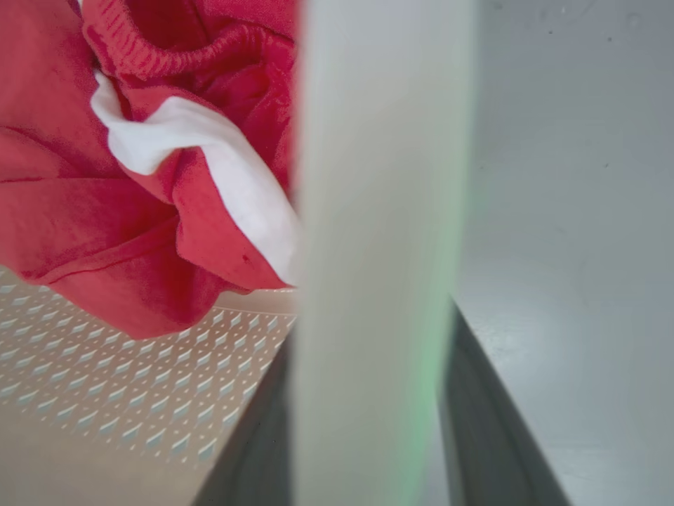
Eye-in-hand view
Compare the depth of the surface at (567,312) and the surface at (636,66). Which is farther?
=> the surface at (567,312)
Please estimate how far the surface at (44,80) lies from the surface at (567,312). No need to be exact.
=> about 319 mm
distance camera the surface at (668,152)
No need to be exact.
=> about 173 mm
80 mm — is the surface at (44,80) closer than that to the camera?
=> nope
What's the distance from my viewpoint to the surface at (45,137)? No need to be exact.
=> about 171 mm
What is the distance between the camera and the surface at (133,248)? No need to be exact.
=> about 178 mm
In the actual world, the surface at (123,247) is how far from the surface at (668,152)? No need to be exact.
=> about 295 mm
